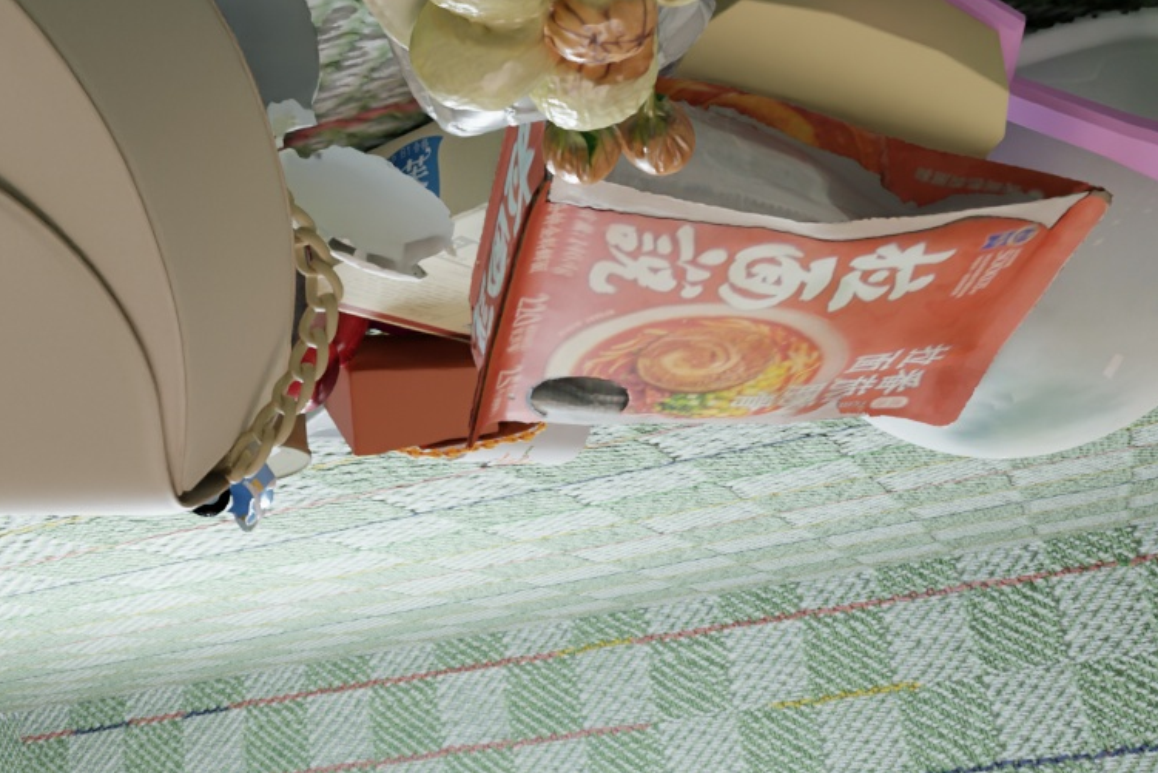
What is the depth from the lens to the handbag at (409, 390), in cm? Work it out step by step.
Opposite edges: (326, 402), (473, 401)
Actual span parallel to the image plane ≈ 8.6 cm
Span in the image = √((473 − 326)² + (402 − 401)²) = 147 px
Focal length ≈ 1410 px
Distance = focal length × actual span / span in the image = 1410 × 8.6 / 147 = 82.5 cm
